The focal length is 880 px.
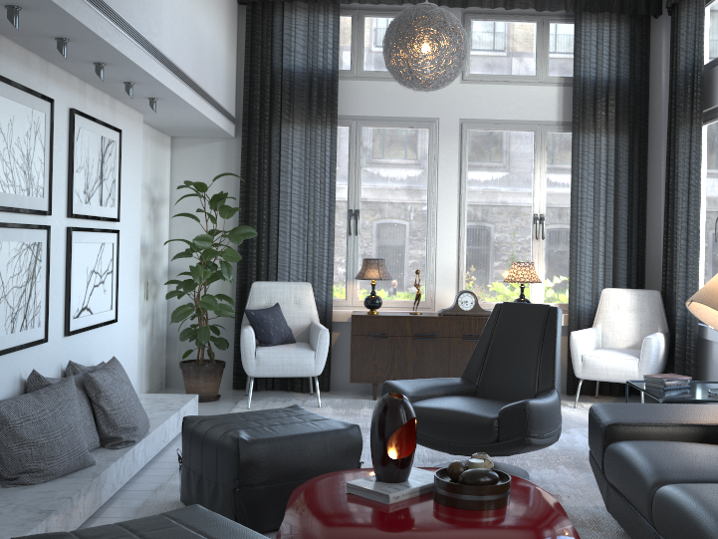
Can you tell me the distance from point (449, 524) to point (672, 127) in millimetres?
4590

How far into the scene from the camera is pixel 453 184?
6.70m

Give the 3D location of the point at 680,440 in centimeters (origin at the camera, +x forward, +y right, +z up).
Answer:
(352, 130, -69)

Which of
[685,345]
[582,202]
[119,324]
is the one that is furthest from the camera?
[582,202]

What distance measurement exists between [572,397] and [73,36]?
14.8 ft

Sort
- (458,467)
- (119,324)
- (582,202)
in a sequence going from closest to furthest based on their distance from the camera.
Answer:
(458,467) < (119,324) < (582,202)

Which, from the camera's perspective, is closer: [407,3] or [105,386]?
[105,386]

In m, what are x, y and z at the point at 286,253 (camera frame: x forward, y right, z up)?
(6.64, -0.54, 0.12)

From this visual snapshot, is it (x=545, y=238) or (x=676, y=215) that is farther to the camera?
(x=545, y=238)

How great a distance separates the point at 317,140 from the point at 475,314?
1751 millimetres

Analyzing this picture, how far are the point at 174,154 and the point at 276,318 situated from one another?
156 cm

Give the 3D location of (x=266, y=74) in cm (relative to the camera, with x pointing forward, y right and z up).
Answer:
(657, -69, 145)

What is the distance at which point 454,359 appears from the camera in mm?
6243

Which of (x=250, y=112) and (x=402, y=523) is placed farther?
(x=250, y=112)

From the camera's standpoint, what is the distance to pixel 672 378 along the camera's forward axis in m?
4.42

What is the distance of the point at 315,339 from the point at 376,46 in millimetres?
2317

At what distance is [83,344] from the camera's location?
4.59m

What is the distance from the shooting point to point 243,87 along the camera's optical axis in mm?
6623

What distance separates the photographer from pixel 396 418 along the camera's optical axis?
9.27 feet

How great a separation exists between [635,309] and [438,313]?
1.44 m

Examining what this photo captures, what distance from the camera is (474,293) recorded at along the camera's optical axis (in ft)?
22.1

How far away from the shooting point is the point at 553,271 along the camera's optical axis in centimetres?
672

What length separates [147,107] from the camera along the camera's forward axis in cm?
527
